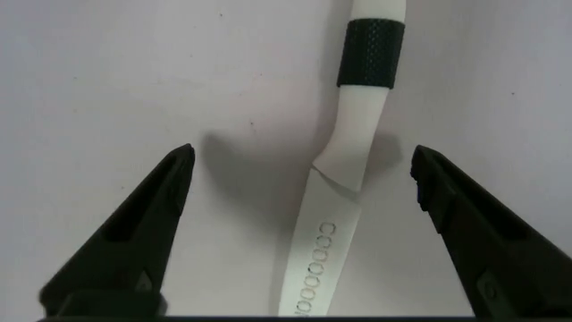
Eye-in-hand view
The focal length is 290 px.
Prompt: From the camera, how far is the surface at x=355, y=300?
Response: The surface at x=355, y=300 has a depth from the camera of 15.7 centimeters.

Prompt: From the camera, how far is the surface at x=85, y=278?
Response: The surface at x=85, y=278 has a depth from the camera of 6.6 centimeters.

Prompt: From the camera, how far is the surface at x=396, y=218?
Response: The surface at x=396, y=218 has a depth from the camera of 14.2 centimeters.

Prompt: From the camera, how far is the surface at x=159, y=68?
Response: The surface at x=159, y=68 has a depth from the camera of 12.9 centimeters.

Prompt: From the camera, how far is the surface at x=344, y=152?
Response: The surface at x=344, y=152 has a depth from the camera of 12.7 centimeters.

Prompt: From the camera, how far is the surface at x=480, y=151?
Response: The surface at x=480, y=151 has a depth from the camera of 13.4 centimeters.

